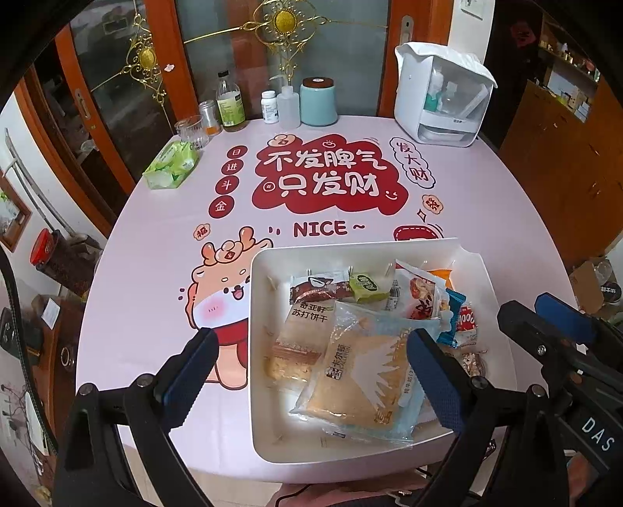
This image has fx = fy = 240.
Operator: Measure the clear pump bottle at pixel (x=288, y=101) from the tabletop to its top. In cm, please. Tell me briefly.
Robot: The clear pump bottle at pixel (x=288, y=101) stands 12.0 centimeters high.
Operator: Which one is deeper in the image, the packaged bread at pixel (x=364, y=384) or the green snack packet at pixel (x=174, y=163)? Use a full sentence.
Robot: Of the green snack packet at pixel (x=174, y=163) and the packaged bread at pixel (x=364, y=384), the one with the larger depth is the green snack packet.
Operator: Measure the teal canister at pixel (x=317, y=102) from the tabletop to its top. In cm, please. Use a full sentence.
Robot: As it sits, the teal canister at pixel (x=317, y=102) is 13.3 centimeters tall.
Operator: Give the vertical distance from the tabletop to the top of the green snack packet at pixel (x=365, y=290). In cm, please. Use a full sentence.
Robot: Measured up from the tabletop, the highest point of the green snack packet at pixel (x=365, y=290) is at 4.7 centimeters.
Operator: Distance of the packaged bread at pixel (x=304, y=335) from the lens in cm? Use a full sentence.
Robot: Seen from the camera, the packaged bread at pixel (x=304, y=335) lies at a depth of 26.9 centimeters.
